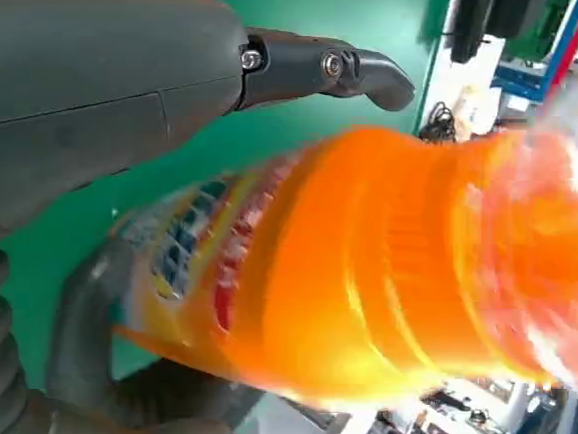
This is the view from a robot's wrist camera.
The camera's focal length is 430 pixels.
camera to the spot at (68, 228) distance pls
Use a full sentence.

The depth of the spot at (68, 228) is 31 centimetres.

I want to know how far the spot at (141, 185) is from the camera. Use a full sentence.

Along the camera's viewing axis, the spot at (141, 185) is 35 centimetres out.

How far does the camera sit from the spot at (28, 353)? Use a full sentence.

From the viewpoint of this photo, the spot at (28, 353) is 33 centimetres away.

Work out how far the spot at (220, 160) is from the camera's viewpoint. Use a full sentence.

Seen from the camera, the spot at (220, 160) lies at a depth of 41 centimetres.

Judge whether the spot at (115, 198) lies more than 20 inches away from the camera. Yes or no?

no

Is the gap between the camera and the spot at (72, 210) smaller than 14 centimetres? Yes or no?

no

